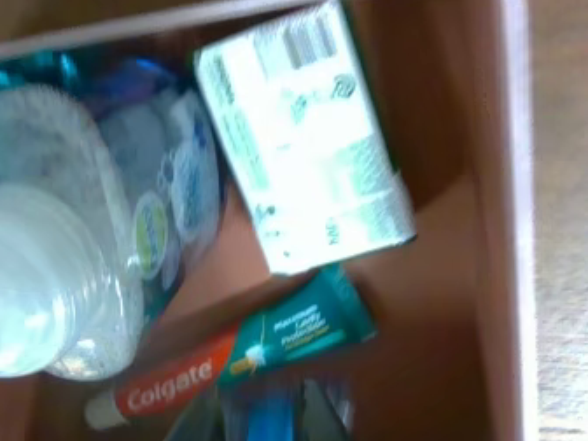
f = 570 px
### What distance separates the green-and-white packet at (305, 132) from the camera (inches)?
I'd say 7.6 inches.

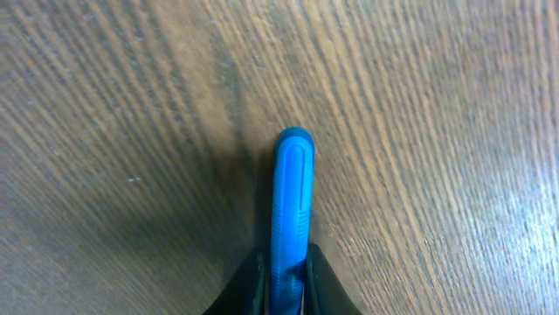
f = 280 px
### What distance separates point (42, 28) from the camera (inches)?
I'd say 2.9 inches.

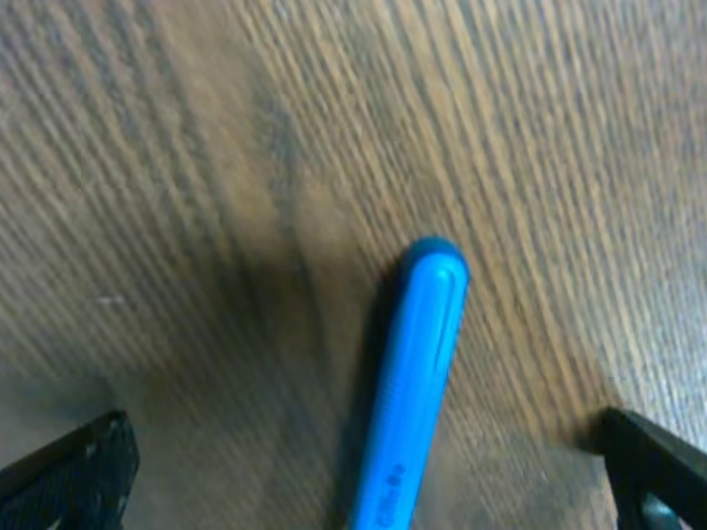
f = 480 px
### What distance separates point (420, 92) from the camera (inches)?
I'd say 2.9 inches.

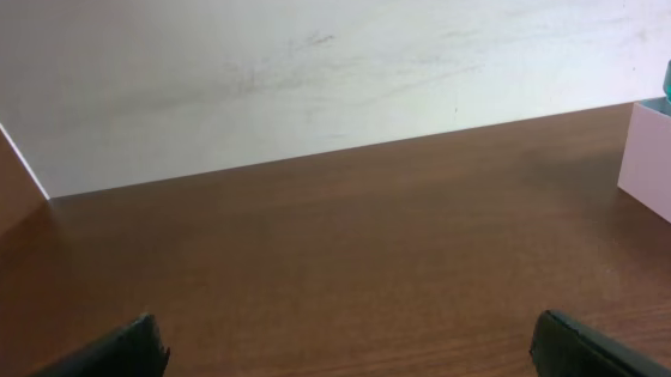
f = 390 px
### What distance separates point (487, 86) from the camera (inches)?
I'd say 22.8 inches.

